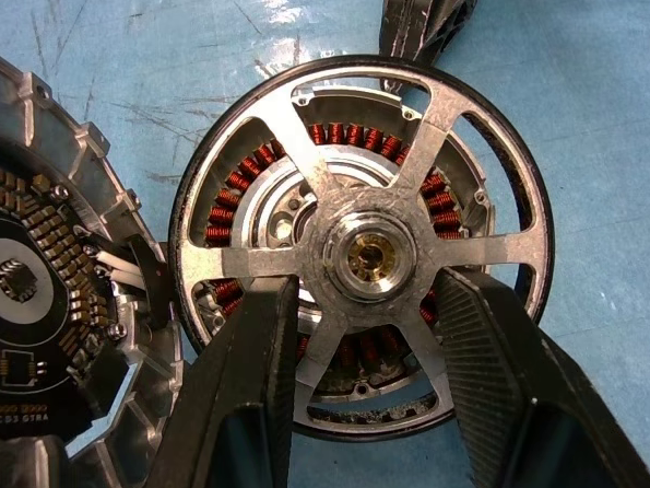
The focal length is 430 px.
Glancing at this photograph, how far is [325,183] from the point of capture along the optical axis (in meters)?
0.099

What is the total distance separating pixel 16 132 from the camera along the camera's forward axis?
0.085 m

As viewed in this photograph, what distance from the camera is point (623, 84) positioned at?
0.540 feet

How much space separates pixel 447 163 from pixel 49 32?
196 millimetres

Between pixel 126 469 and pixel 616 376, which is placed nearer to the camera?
pixel 126 469

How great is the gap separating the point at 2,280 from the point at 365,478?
0.103m

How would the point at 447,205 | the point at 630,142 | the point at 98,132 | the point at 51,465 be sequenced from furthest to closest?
the point at 630,142
the point at 447,205
the point at 98,132
the point at 51,465

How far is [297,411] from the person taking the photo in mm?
108

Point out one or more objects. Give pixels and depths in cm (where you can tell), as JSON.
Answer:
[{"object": "dark circuit board", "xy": [24, 295], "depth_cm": 8.1}, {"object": "spoked rotor", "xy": [417, 122]}]

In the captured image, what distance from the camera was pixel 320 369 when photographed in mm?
103

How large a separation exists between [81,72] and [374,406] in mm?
187

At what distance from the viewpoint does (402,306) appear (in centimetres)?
9.7

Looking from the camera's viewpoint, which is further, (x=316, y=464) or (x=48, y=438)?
(x=316, y=464)

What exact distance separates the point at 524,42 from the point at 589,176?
64 millimetres

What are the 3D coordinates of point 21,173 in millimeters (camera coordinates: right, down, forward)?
(-62, -14, 87)

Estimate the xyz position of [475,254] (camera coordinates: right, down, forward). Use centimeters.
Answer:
(3.6, 0.3, 10.1)

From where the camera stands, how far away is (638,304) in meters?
0.138

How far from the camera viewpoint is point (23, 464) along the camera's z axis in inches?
2.51
